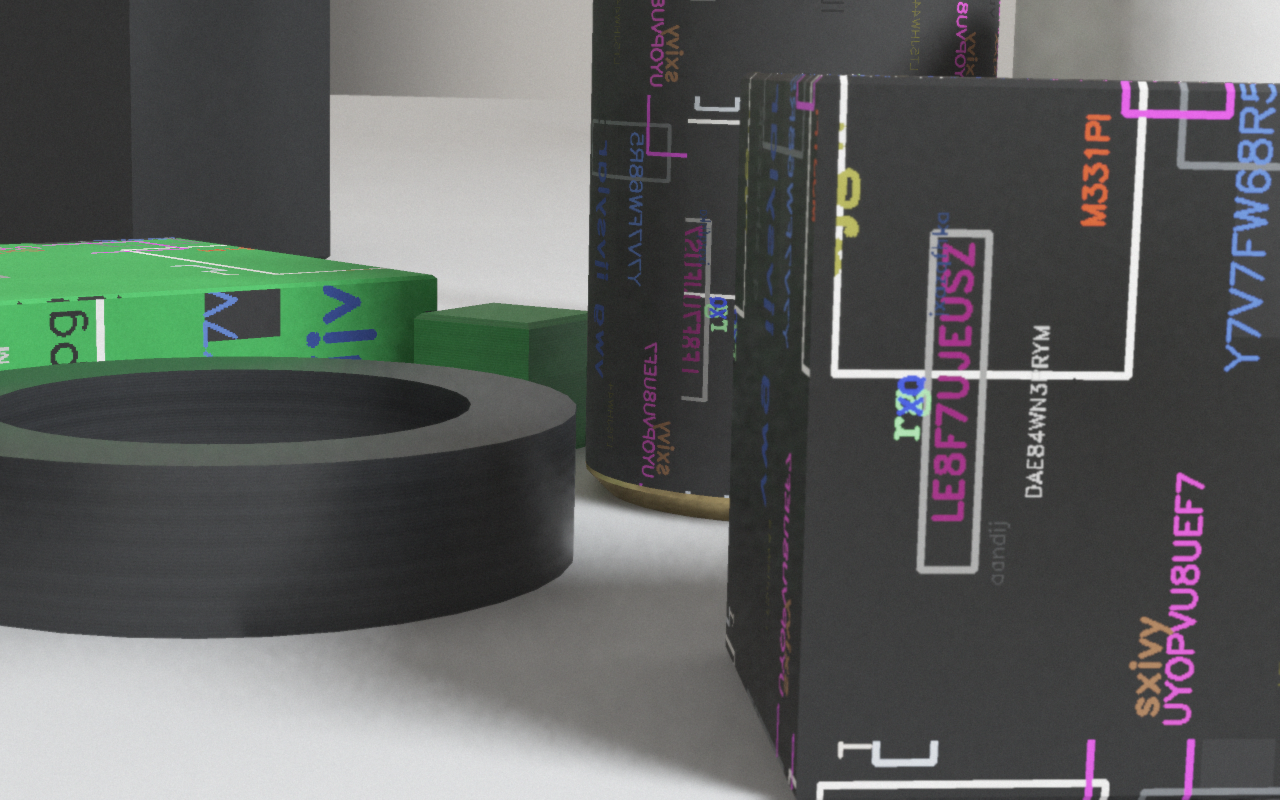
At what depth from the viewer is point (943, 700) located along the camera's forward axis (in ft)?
0.764

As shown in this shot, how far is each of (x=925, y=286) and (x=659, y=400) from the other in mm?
155

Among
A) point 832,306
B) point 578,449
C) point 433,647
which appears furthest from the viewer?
point 578,449

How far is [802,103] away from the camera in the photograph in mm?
232

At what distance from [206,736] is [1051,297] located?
0.110m

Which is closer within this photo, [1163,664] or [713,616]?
[1163,664]

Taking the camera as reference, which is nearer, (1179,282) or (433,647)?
(1179,282)

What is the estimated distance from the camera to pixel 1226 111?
0.226m

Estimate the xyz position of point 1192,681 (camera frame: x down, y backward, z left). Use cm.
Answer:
(3.1, -23.5, -6.0)

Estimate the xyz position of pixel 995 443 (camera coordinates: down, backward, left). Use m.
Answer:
(0.005, -0.229, -0.038)

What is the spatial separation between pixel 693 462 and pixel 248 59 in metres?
0.484

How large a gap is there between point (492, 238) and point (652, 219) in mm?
607

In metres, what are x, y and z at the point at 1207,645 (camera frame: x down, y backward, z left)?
(0.027, -0.234, -0.062)

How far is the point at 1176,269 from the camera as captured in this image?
0.228 metres

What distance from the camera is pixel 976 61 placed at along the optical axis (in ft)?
1.234

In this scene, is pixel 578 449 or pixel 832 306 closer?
pixel 832 306

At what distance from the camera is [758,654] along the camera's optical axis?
0.860 ft

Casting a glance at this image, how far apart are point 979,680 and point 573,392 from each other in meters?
0.217

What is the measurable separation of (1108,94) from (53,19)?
0.653 metres

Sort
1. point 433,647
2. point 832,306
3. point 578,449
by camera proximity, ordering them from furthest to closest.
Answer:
point 578,449 > point 433,647 > point 832,306

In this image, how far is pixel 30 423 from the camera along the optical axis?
1.176ft

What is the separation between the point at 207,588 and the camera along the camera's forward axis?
0.294m

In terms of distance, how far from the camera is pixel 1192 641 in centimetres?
23.4
